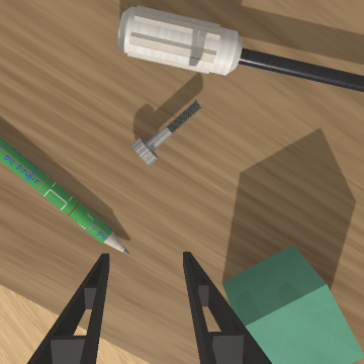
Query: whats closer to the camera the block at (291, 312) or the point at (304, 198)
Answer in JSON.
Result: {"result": "block at (291, 312)"}
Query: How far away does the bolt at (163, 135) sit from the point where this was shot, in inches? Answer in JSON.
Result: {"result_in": 7.2}
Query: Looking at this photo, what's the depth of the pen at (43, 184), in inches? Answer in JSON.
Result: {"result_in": 7.2}
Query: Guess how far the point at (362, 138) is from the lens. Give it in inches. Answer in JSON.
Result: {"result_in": 7.9}
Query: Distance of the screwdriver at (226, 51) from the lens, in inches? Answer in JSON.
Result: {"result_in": 6.5}
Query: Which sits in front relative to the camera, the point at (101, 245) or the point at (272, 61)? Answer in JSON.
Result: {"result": "point at (272, 61)"}
